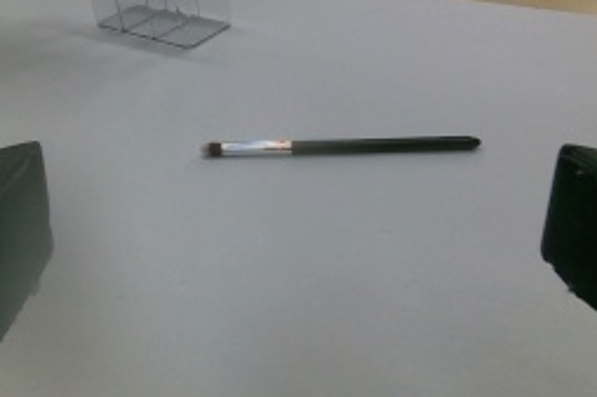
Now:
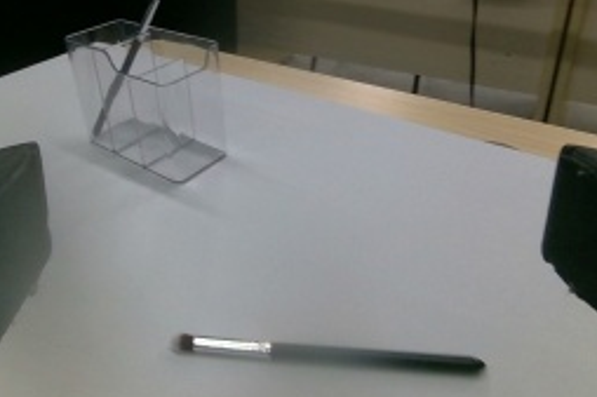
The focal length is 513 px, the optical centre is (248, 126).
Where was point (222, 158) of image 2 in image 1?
[227, 28]
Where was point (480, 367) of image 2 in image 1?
[476, 144]
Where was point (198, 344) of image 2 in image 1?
[226, 148]
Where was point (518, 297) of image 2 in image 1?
[507, 100]
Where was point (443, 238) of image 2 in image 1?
[438, 67]
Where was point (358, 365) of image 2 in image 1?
[369, 153]
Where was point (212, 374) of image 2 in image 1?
[240, 169]
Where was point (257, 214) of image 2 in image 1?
[266, 64]
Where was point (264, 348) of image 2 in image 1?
[285, 145]
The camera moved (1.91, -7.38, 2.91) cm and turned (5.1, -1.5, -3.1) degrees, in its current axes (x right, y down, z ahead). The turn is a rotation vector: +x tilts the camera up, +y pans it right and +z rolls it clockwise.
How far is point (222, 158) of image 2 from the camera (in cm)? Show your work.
Match in image 1: (227, 28)
Lens distortion: small
Without the rotation = (227, 28) rotated by (-5.1, 1.5, 3.1) degrees = (245, 74)
Disparity in y = 74 - 158 = -84 px
Pixels from centre = 74 - 126 = -52 px
Depth = (focal length * move down - pixels from centre * move ahead) / disparity = (513 * (-7.38) - (-52) * 2.91) / (-84) = (-3785.94 - (-151.32)) / (-84) = -3634.62 / (-84) = 43.3 cm
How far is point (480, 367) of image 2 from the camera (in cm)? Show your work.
Match in image 1: (476, 144)
Lens distortion: small
Without the rotation = (476, 144) rotated by (-5.1, 1.5, 3.1) degrees = (492, 203)
Disparity in y = 203 - 367 = -164 px
Pixels from centre = 203 - 126 = 77 px
Depth = (focal length * move down - pixels from centre * move ahead) / disparity = (513 * (-7.38) - 77 * 2.91) / (-164) = (-3785.94 - 224.07) / (-164) = -4010.01 / (-164) = 24.5 cm
